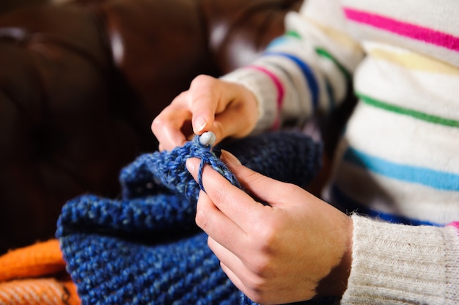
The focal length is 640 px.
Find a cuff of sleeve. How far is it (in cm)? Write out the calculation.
Location: (259, 93)
Opposite edges: (243, 67), (273, 124)
Size in pixels = √((273 - 243)² + (124 - 67)²) = 64 px
True size ≈ 6.3 cm
Depth = focal length · true size / size in pixels = 640 · 6.3 / 64 = 63.0 cm
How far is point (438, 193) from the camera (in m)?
0.554
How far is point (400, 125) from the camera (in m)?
0.577
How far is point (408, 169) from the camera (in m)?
0.567
